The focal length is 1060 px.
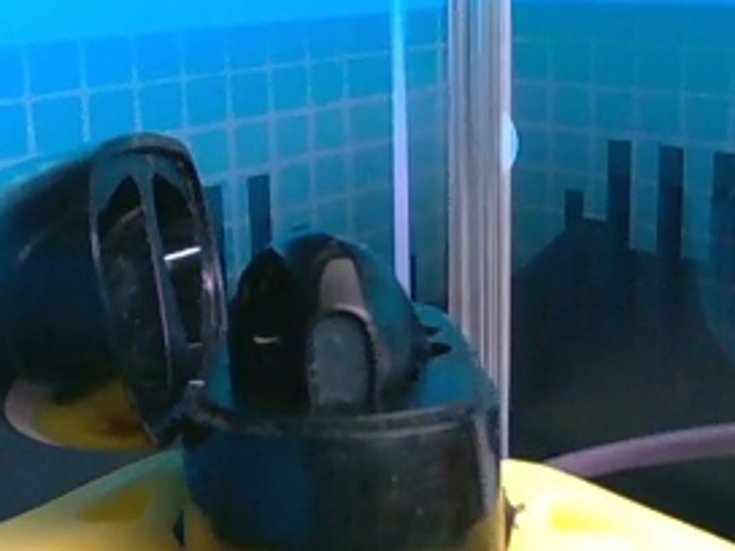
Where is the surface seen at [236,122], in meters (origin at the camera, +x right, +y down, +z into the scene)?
(-0.090, -0.105, 0.714)

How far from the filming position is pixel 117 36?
0.632 meters

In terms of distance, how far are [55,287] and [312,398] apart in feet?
0.092

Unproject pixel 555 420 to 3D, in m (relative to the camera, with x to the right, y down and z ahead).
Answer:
(0.160, 0.121, 0.927)

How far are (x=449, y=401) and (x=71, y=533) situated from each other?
0.031m

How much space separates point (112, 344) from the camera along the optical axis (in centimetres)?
8.2

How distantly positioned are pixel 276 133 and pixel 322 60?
2.67 inches

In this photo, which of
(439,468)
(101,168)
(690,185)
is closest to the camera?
(439,468)

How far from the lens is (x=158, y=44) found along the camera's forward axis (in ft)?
2.148

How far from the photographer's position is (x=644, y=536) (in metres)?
0.080

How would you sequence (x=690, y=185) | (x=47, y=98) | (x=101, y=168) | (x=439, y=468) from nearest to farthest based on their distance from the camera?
(x=439, y=468), (x=101, y=168), (x=47, y=98), (x=690, y=185)

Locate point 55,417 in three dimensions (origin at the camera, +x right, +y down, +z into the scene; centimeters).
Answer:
(-2.5, 1.1, 8.7)

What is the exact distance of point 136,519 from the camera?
0.261ft

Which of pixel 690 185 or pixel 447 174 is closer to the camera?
pixel 690 185

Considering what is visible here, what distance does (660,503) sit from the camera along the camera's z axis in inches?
34.44

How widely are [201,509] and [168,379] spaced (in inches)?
0.84

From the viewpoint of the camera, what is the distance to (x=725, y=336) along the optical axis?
0.797 metres

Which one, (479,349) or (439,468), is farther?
(479,349)

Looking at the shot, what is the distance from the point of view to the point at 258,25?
0.711m

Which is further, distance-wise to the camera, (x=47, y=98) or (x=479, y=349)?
(x=479, y=349)

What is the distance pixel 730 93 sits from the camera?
29.24 inches
